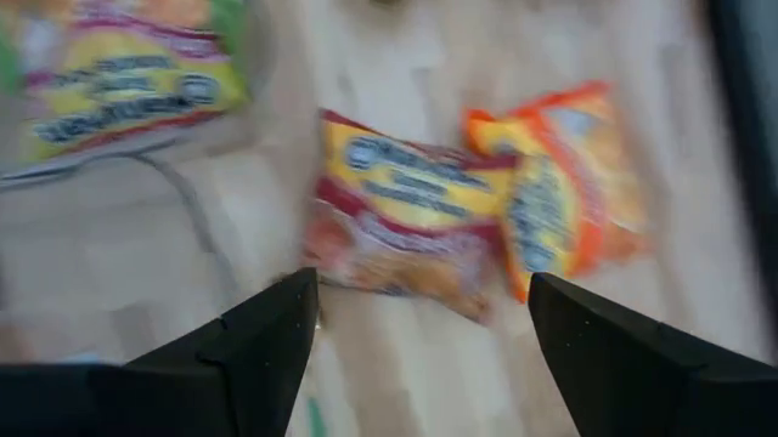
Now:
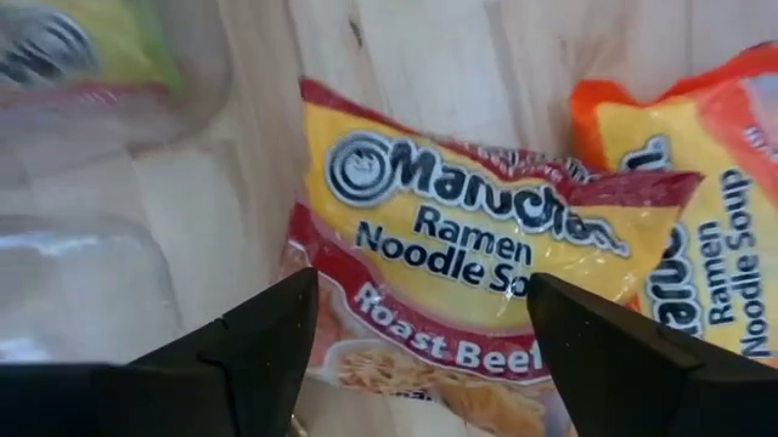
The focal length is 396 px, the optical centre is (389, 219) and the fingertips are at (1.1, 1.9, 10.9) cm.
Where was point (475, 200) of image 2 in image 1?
[420, 167]
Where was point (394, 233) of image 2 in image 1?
[381, 184]
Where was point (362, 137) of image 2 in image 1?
[361, 138]
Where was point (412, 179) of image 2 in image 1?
[388, 157]
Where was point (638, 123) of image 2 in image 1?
[498, 131]
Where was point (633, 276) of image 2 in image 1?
[497, 202]
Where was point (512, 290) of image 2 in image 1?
[439, 208]
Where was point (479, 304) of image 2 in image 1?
[424, 215]
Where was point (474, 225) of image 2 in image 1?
[419, 178]
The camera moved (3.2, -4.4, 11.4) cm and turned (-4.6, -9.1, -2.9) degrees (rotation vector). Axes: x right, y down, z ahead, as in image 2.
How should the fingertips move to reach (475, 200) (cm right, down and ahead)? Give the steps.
Match in image 1: (420, 167)
Lens distortion: small
Corrected for the turn = (420, 167) rotated by (4.6, 9.1, 2.9) degrees = (489, 136)
Disparity in y = 136 − 200 = -64 px
Pixels from centre = 136 − 219 = -83 px
Depth = (focal length × move down − pixels from centre × move ahead) / disparity = (396 × (-4.4) − (-83) × 11.4) / (-64) = (-1742.4 − (-946.2)) / (-64) = -796.2 / (-64) = 12.4 cm
Right of the camera = (x − centre x) × depth / focal length = (475 − 389) × 12.4 / 396 = 2.7 cm
Down from the camera = (y − centre y) × depth / focal length = (200 − 219) × 12.4 / 396 = -0.6 cm
From the fingertips = (right, down, depth) − fingertips = (2.7, -0.6, 12.4) − (1.1, 1.9, 10.9) = (1.6, -2.5, 1.5) cm
If I closed now, would that point be between the fingertips? no
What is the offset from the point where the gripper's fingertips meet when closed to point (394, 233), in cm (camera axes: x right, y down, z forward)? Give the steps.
Match in image 1: (381, 184)
Lens distortion: small
Corrected for the turn = (381, 184) rotated by (4.6, 9.1, 2.9) degrees = (447, 152)
Disparity in y = 152 − 233 = -81 px
Pixels from centre = 152 − 219 = -67 px
Depth = (focal length × move down − pixels from centre × move ahead) / disparity = (396 × (-4.4) − (-67) × 11.4) / (-81) = (-1742.4 − (-763.8)) / (-81) = -978.6 / (-81) = 12.1 cm
Right of the camera = (x − centre x) × depth / focal length = (394 − 389) × 12.1 / 396 = 0.2 cm
Down from the camera = (y − centre y) × depth / focal length = (233 − 219) × 12.1 / 396 = 0.4 cm
From the fingertips = (right, down, depth) − fingertips = (0.2, 0.4, 12.1) − (1.1, 1.9, 10.9) = (-0.9, -1.5, 1.2) cm
If I closed now, would that point be between the fingertips? no
